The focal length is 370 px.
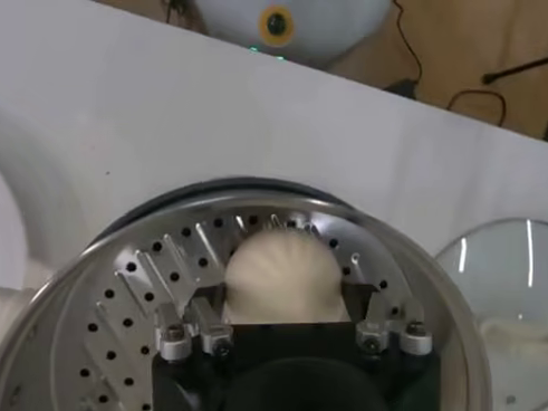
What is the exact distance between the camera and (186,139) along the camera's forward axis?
1.284ft

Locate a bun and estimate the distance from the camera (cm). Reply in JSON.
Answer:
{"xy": [285, 271], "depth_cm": 23.6}

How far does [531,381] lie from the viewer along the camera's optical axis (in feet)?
1.62

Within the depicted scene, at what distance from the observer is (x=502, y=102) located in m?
1.22

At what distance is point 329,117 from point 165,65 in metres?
0.18

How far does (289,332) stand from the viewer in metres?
0.16

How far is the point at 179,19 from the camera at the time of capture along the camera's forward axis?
93.1 centimetres

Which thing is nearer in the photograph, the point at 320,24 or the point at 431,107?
the point at 431,107

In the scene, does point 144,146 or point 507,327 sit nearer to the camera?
point 144,146

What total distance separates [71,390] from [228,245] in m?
0.15

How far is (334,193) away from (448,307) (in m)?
0.21

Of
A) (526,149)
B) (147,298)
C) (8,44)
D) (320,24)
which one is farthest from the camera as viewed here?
(320,24)

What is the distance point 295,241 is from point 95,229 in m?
0.25

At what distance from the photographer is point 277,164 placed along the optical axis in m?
0.41

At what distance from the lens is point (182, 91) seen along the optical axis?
38.3 centimetres

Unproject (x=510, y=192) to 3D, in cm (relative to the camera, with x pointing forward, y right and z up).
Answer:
(44.6, 29.0, 1.6)

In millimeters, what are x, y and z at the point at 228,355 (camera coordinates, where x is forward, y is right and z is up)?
(147, -18, -60)

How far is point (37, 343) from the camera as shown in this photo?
22.3cm
